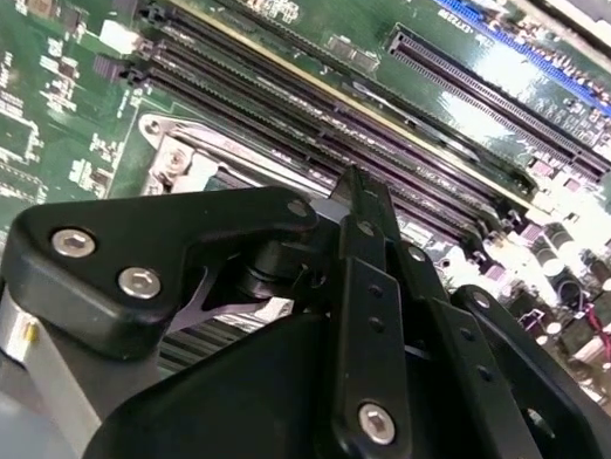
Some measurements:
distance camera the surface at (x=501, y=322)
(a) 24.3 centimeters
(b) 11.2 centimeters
b
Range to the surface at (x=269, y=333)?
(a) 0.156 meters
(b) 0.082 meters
b
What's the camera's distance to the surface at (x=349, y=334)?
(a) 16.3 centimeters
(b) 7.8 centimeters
b
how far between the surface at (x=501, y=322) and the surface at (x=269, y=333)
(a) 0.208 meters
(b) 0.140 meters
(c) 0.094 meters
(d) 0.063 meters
d
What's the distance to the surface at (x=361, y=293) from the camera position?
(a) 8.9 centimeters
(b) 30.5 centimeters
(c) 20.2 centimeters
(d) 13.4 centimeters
a
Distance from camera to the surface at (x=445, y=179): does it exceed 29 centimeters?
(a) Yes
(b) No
b
